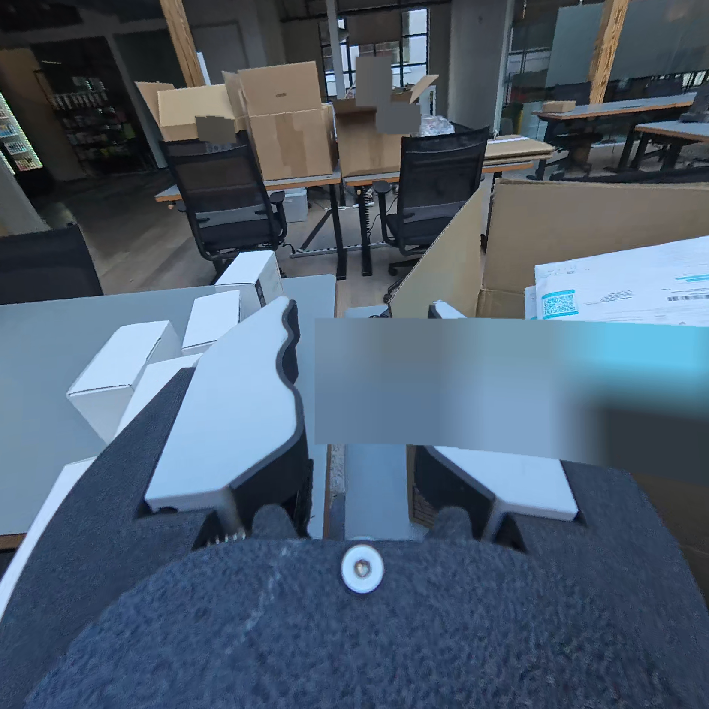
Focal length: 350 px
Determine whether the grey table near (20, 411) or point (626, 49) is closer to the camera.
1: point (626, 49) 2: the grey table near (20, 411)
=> 2
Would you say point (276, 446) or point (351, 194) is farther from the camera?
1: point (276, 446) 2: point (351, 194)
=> 2
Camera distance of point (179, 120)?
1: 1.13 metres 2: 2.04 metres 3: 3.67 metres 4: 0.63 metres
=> 2
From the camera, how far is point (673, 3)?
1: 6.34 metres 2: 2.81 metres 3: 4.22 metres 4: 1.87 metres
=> 3
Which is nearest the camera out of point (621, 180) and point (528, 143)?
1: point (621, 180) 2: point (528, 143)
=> 1
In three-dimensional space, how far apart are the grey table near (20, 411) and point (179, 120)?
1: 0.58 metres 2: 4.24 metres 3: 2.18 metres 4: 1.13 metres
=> 3
